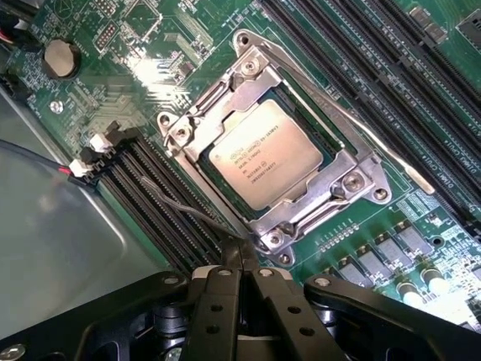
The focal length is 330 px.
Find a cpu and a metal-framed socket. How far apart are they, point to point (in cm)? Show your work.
Cpu: pixel (265, 166), depth ≈ 15.5 cm
Metal-framed socket: pixel (351, 183), depth ≈ 14.7 cm
Difference in the image plane ≈ 3.8 cm
Depth difference = 15.5 - 14.7 = 0.8 cm
Straight-line distance = √(difference in the image plane² + depth difference²) = √(3.8² + 0.8²) = 3.9 cm
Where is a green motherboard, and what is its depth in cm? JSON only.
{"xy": [153, 50], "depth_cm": 16.9}
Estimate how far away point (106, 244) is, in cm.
18.1
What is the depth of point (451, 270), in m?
0.147
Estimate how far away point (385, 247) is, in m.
0.146
